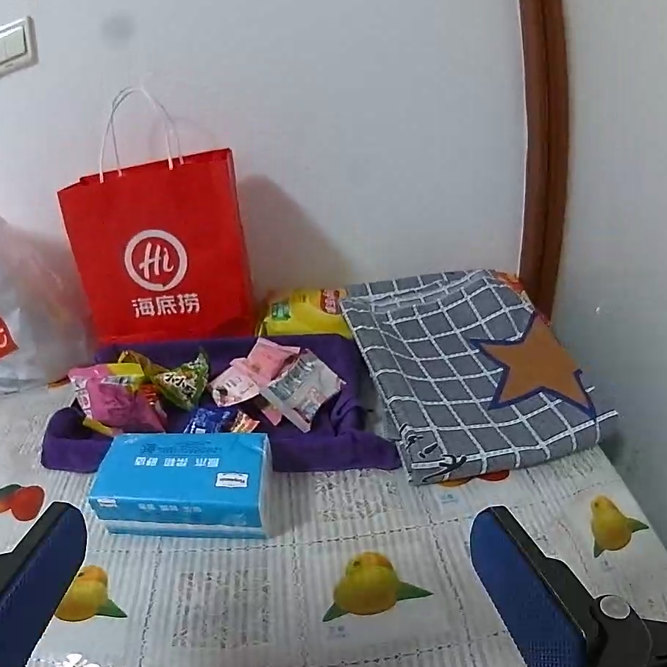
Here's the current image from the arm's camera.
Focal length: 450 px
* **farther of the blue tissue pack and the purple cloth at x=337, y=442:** the purple cloth
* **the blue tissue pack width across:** 9 cm
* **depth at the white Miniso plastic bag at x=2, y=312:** 53 cm
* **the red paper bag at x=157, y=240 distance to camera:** 54 cm
